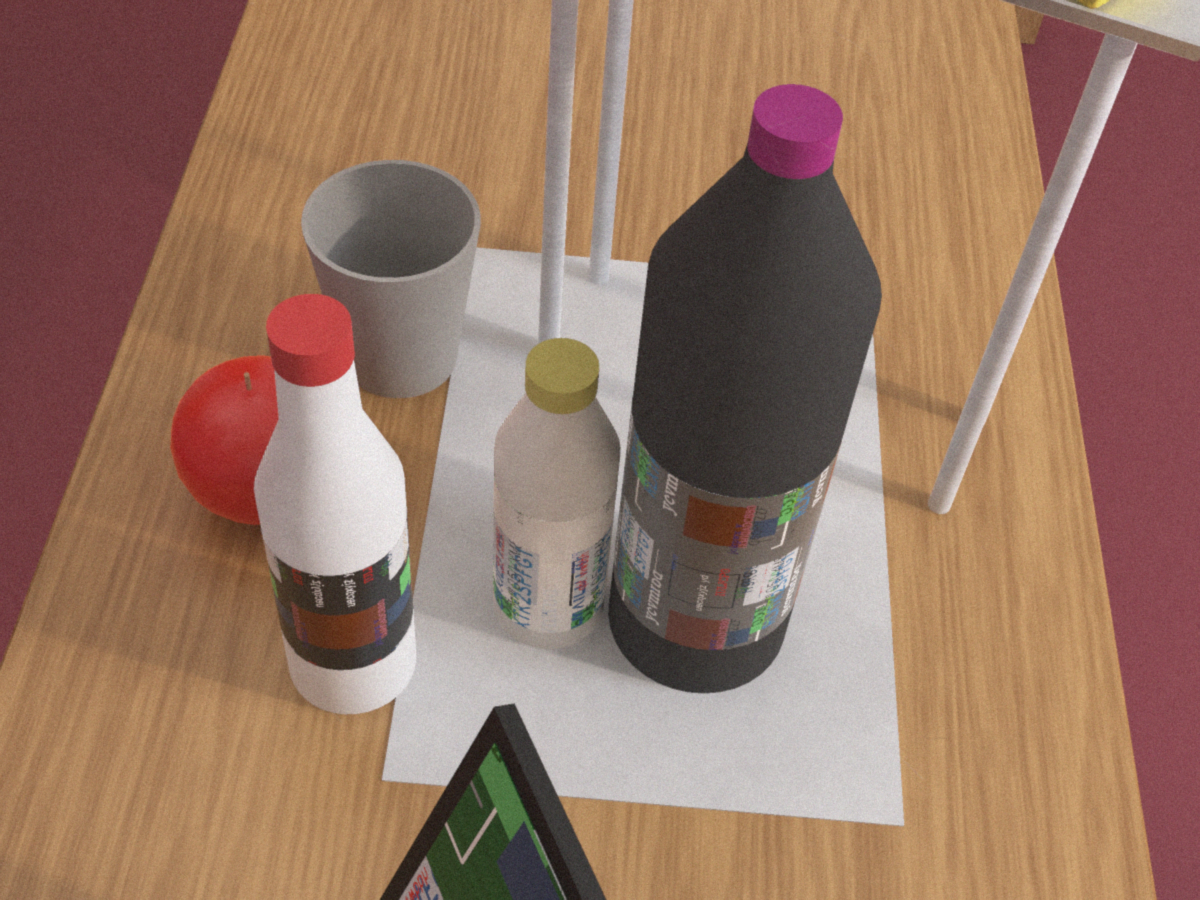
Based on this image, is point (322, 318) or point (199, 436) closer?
point (322, 318)

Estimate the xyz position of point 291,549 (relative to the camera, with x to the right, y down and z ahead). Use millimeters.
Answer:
(-123, 40, 606)

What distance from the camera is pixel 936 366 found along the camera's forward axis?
865mm

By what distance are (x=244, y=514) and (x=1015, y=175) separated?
0.54 m

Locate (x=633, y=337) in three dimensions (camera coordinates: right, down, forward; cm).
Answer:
(1.9, -6.4, 86.4)

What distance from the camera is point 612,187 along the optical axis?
83.1 cm

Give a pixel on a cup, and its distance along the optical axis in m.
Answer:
(395,242), 0.826 m

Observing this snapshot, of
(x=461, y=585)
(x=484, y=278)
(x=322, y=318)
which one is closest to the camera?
(x=322, y=318)

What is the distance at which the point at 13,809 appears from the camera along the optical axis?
66.8 cm

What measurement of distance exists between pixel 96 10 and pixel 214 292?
1.42 m

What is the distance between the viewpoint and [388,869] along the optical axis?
0.66 m

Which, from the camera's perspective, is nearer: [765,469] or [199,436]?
[765,469]

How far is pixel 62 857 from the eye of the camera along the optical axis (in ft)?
2.15

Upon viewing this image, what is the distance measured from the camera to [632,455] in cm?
63.3

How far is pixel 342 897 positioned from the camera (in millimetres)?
652

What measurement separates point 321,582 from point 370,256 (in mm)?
262

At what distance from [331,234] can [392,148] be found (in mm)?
176

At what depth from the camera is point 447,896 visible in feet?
1.74
